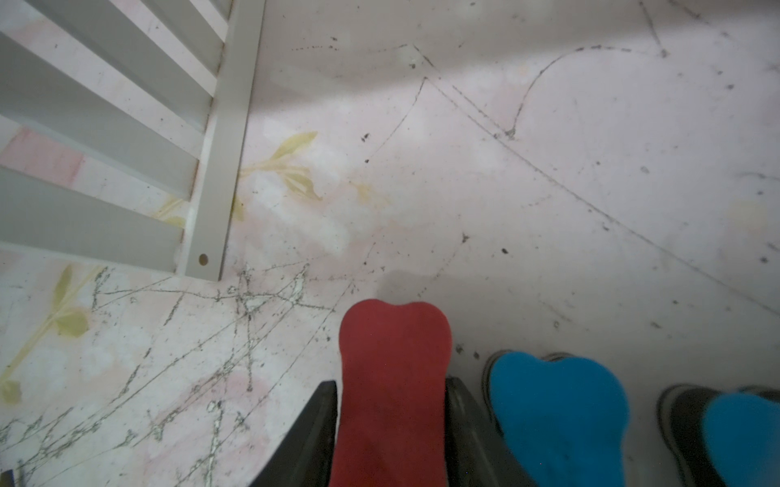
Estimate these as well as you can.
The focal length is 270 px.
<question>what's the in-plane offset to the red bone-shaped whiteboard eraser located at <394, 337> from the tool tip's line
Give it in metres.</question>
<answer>The move is 0.002m right and 0.018m up.</answer>
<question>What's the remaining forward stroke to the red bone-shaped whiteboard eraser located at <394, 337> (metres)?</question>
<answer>Approx. 0.007m.</answer>
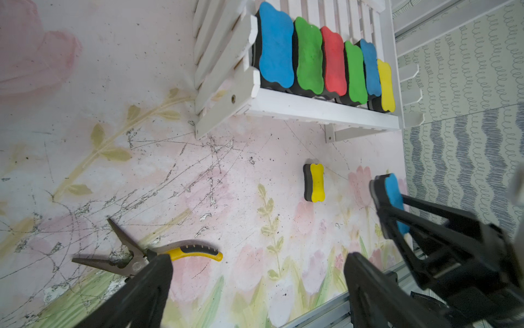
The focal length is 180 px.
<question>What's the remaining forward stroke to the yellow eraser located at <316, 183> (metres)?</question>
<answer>Approx. 0.239m.</answer>
